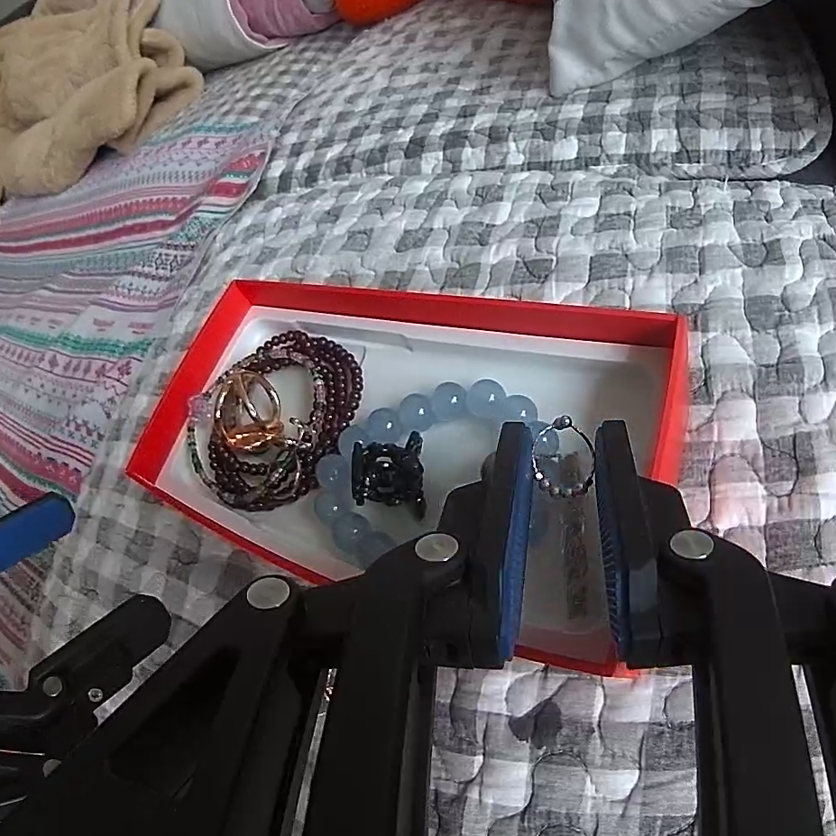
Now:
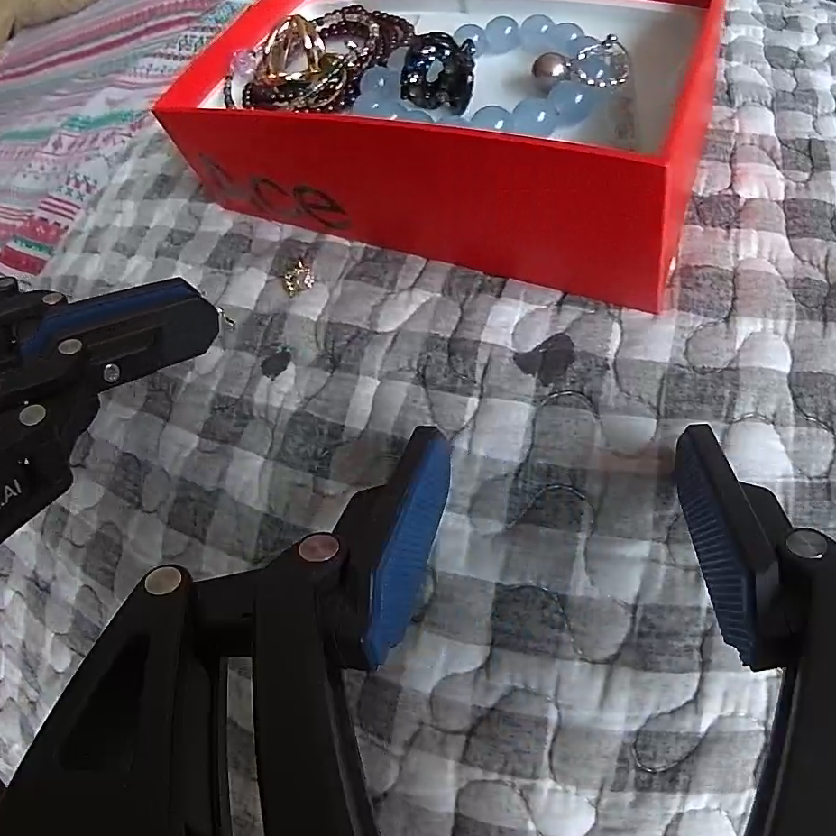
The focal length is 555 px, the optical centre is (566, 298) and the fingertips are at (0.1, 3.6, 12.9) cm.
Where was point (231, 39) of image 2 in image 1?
[187, 379]
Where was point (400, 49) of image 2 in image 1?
[348, 433]
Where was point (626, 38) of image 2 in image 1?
[583, 401]
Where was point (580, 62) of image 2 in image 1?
[534, 463]
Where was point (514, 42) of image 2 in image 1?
[462, 412]
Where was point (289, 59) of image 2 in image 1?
[244, 416]
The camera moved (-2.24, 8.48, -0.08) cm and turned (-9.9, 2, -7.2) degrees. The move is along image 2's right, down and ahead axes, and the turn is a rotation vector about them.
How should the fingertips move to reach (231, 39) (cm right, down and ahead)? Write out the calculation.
Same point in image 1: (187, 379)
Lens distortion: too large to triangulate
Depth ≈ 17.3 cm
Right of the camera ≈ -13.3 cm
Down from the camera ≈ -10.3 cm
From the fingertips = (right, down, depth) − fingertips = (-13.3, -10.3, 17.3) − (0.1, 3.6, 12.9) = (-13.4, -13.9, 4.4) cm
Between the fingers? no
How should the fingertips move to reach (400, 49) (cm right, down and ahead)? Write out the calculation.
Same point in image 1: (348, 433)
Lens distortion: too large to triangulate
Depth ≈ 16.5 cm
Right of the camera ≈ -5.5 cm
Down from the camera ≈ -8.3 cm
From the fingertips = (right, down, depth) − fingertips = (-5.5, -8.3, 16.5) − (0.1, 3.6, 12.9) = (-5.6, -11.9, 3.6) cm
Between the fingers? no
